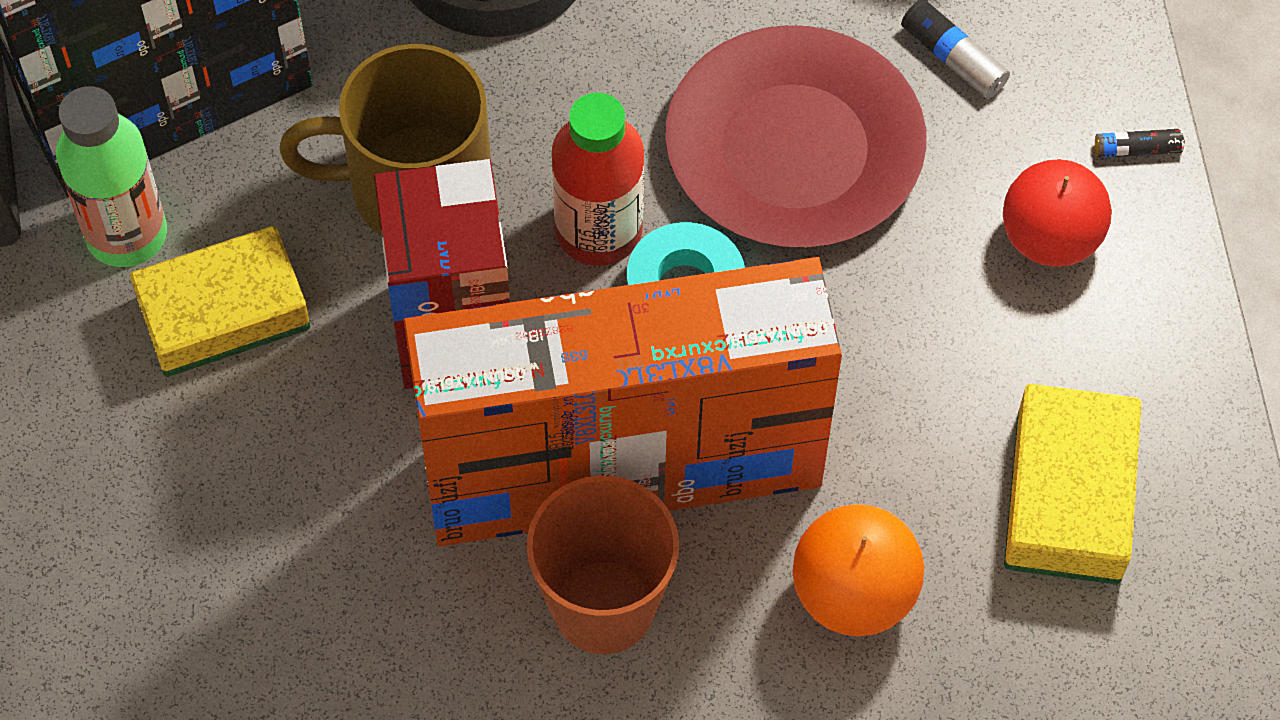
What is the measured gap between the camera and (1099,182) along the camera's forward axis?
5.043ft

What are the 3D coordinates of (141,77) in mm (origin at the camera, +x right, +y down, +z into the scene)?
(-277, -157, 1524)

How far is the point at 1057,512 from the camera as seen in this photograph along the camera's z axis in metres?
1.457

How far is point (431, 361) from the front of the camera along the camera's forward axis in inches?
53.45

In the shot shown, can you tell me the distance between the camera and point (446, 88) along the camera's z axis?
156.0 centimetres

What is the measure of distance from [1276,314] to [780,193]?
851 millimetres

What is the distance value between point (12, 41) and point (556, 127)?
327 millimetres

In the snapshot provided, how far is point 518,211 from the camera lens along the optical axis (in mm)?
1581

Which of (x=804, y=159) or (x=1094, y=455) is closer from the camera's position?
(x=1094, y=455)

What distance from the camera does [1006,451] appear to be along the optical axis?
4.960 ft

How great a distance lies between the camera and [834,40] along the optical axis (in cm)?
161.7

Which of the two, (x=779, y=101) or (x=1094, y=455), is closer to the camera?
(x=1094, y=455)

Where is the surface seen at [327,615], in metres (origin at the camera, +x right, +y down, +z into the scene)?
(-0.167, 0.137, 1.465)

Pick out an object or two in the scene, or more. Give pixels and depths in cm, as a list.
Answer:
- box [626,394]: 135.9 cm
- bottle [598,182]: 148.8 cm

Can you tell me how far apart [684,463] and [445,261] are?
6.47 inches

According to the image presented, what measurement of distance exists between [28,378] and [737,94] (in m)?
0.439

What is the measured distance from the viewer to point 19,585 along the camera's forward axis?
1.472 meters
